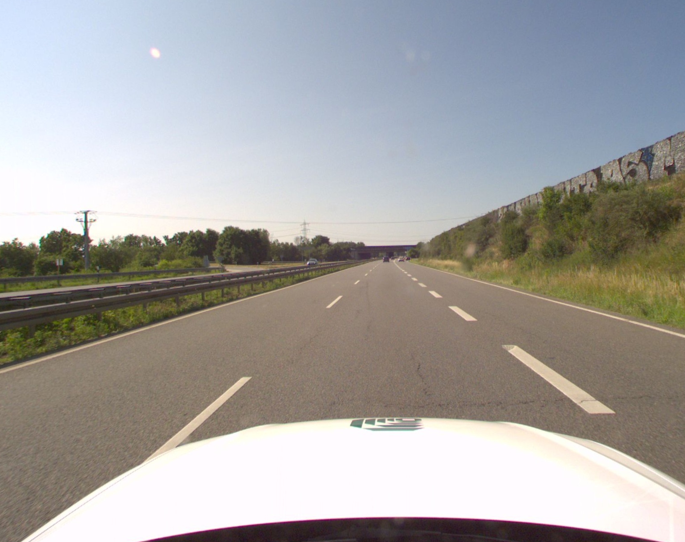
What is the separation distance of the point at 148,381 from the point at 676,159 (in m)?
25.6

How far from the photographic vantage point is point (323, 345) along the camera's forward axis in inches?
307

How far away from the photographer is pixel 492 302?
13899 mm

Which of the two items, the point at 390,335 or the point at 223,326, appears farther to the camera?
the point at 223,326

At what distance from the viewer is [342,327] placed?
961 cm

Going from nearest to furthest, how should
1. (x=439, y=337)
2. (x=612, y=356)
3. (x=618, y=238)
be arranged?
(x=612, y=356) < (x=439, y=337) < (x=618, y=238)

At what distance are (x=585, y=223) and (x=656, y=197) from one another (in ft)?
28.3

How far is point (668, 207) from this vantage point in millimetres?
17078

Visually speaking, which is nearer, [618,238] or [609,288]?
[609,288]

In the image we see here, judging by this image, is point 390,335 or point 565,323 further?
point 565,323

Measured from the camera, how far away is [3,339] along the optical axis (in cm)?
926

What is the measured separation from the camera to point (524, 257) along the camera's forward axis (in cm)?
3054

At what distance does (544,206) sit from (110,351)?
105 feet

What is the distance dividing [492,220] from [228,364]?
161 feet

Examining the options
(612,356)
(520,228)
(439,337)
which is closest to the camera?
(612,356)

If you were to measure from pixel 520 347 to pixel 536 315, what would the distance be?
13.5 feet

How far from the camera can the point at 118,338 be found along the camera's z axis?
9.54 meters

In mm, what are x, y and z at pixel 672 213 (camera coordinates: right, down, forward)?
(13987, -2370, 17142)

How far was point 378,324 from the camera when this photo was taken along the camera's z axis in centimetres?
996

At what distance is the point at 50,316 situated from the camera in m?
9.22

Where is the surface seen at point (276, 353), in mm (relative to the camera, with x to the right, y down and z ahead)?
(-1033, 1321, 7317)

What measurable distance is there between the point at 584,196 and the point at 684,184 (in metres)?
8.40

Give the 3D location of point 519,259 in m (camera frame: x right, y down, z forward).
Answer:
(13.65, -0.88, 32.28)
